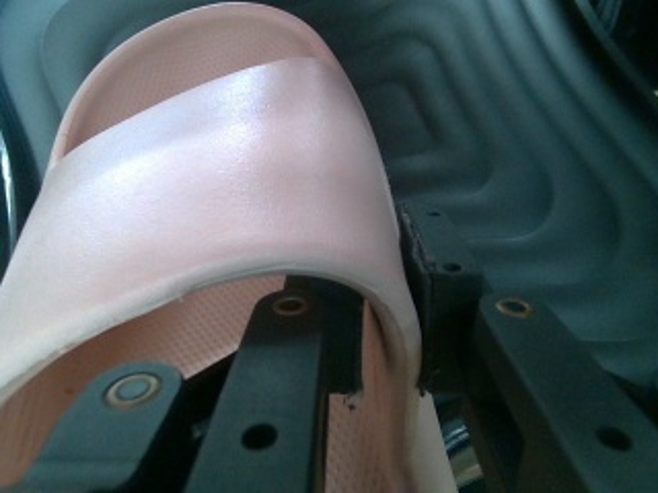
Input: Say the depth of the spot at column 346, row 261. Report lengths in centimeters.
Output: 7.7 cm
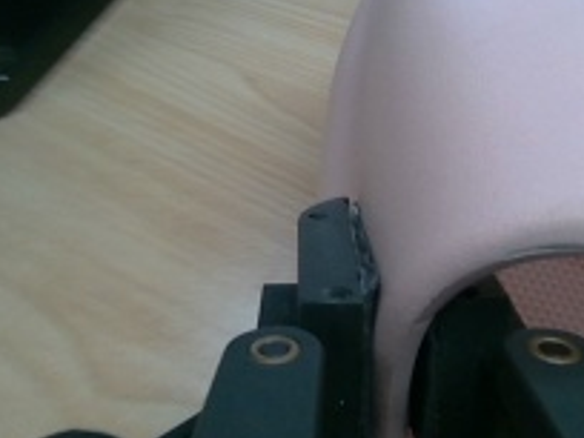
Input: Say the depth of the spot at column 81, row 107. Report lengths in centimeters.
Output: 20.6 cm
